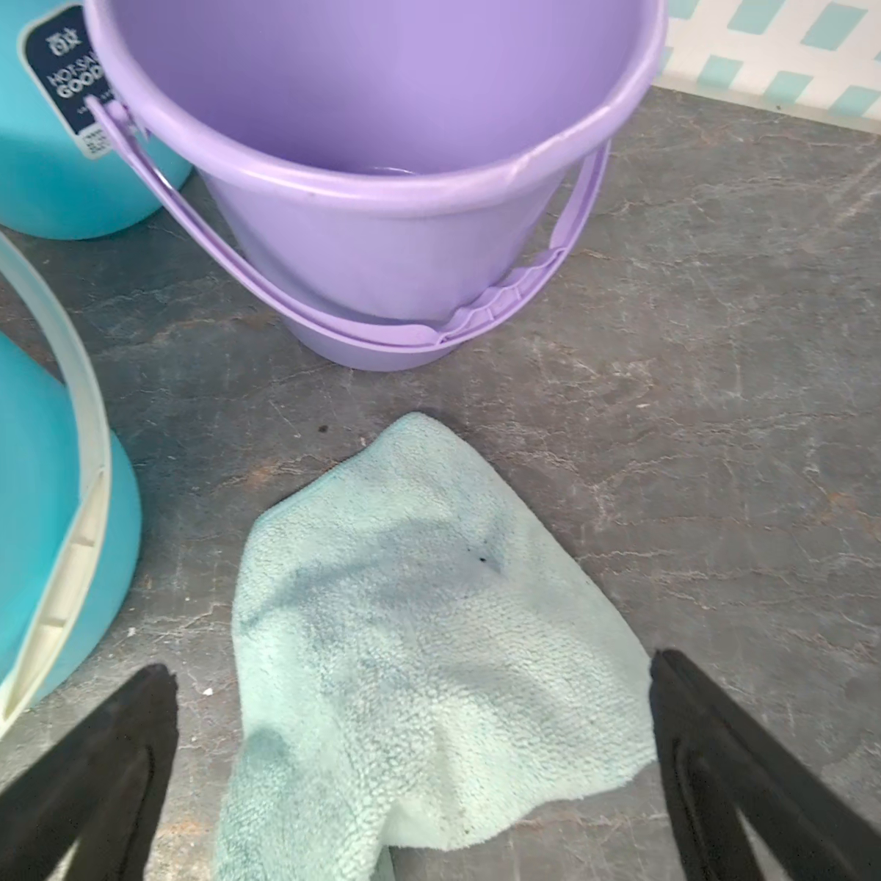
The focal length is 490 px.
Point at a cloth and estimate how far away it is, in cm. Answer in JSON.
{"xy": [429, 655], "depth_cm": 24.6}
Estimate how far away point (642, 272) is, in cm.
36.6
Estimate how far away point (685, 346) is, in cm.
34.9
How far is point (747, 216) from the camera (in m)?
0.389
